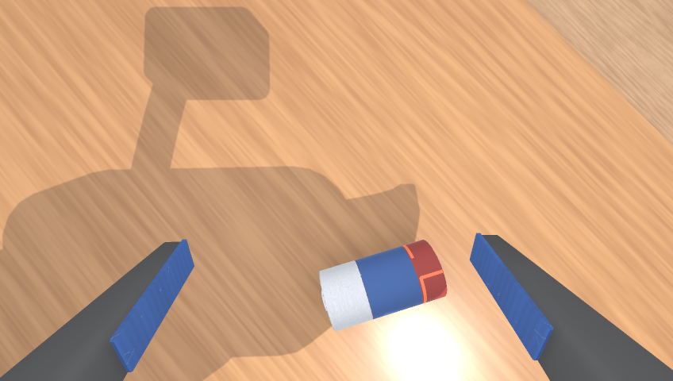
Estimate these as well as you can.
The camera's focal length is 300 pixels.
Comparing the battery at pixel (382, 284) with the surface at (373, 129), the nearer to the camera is the battery at pixel (382, 284).
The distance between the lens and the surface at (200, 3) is sixteen centimetres.
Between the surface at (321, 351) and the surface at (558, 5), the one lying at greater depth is the surface at (558, 5).
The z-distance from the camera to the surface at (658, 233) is fifteen centimetres.
